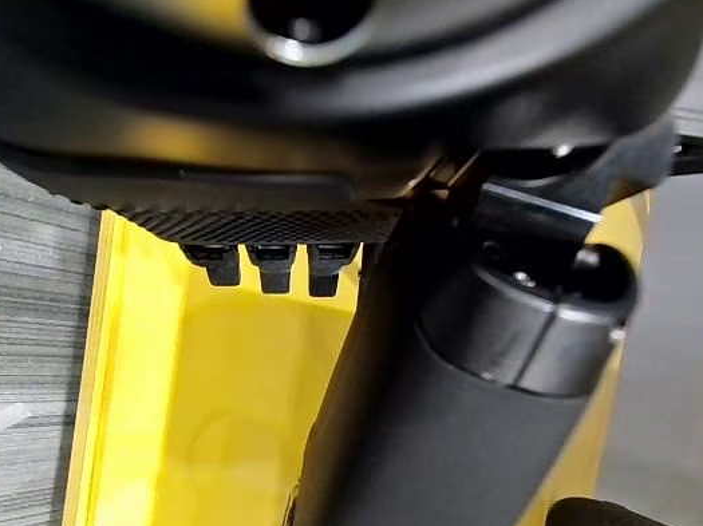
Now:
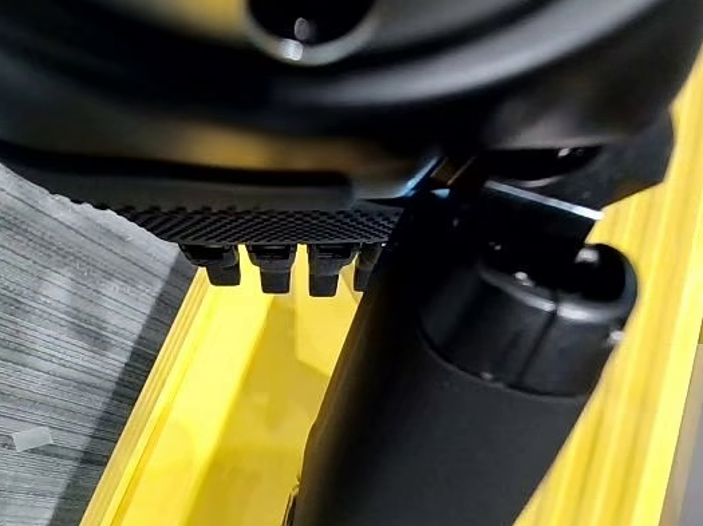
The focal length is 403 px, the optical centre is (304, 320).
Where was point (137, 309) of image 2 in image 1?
[72, 273]
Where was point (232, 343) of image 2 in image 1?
[161, 296]
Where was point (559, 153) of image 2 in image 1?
on the gripper
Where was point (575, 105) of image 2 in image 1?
on the gripper
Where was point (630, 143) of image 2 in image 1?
on the gripper
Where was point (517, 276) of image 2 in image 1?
on the gripper
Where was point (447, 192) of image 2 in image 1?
on the gripper
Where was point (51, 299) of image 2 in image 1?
out of view
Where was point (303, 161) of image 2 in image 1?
on the gripper
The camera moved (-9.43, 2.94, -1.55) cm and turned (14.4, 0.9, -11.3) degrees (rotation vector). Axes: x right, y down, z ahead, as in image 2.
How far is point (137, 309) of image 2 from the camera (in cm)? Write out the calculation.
Match in image 1: (72, 273)
Lens distortion: small
Without the rotation = (72, 273) rotated by (-14.4, -0.9, 11.3) degrees = (70, 329)
Shift in x = 70 - 137 = -67 px
Pixels from centre = 70 - 304 = -234 px
Depth = (focal length · move right - pixels from centre · move ahead) / shift = (403 · (-9.43) - (-234) · (-1.55)) / (-67) = (-3800.29 - 362.7) / (-67) = -4162.99 / (-67) = 62.1 cm
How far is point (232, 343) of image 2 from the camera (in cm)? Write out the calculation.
Match in image 1: (161, 296)
Lens distortion: small
Without the rotation = (161, 296) rotated by (-14.4, -0.9, 11.3) degrees = (150, 369)
Shift in x = 150 - 232 = -82 px
Pixels from centre = 150 - 304 = -154 px
Depth = (focal length · move right - pixels from centre · move ahead) / shift = (403 · (-9.43) - (-154) · (-1.55)) / (-82) = (-3800.29 - 238.7) / (-82) = -4038.99 / (-82) = 49.3 cm
